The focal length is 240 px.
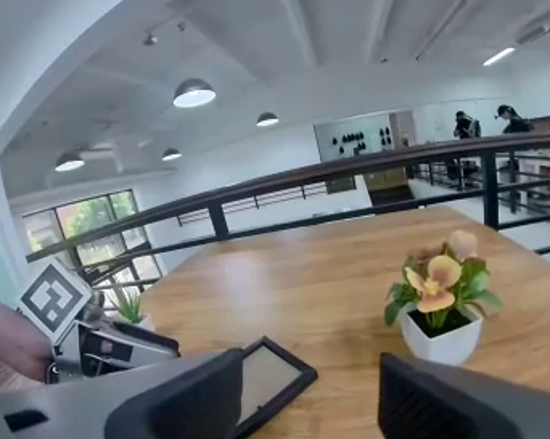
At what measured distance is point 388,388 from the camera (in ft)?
0.24

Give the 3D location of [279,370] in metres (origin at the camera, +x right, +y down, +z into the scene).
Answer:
(0.001, 0.189, 0.272)

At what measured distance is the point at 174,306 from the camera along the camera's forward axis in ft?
1.75

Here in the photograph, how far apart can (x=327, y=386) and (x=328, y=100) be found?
19.690 ft

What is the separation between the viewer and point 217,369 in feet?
0.26

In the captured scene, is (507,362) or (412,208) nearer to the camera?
(507,362)

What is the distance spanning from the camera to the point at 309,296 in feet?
1.43

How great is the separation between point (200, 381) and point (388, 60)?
6.22 m

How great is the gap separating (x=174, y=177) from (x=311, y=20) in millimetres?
4837

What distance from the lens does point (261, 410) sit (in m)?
0.22

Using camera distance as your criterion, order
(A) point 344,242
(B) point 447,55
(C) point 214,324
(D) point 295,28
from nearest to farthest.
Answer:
(C) point 214,324
(A) point 344,242
(D) point 295,28
(B) point 447,55

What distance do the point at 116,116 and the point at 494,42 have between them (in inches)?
305.85

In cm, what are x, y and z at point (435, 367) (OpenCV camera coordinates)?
(5.4, 5.1, 6.4)

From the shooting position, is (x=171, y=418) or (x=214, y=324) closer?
(x=171, y=418)

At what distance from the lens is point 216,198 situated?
3.673 ft

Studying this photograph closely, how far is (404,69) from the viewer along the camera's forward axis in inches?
178.76

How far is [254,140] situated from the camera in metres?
6.00

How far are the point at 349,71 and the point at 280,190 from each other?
5.18 metres

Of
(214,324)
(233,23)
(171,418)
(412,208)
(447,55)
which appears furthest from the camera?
(447,55)

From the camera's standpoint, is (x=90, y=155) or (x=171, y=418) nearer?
(x=171, y=418)

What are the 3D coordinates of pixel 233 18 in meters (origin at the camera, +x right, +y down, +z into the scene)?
(-0.668, -2.897, 2.990)

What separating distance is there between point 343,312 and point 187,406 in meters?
0.34

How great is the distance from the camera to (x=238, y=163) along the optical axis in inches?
240.92
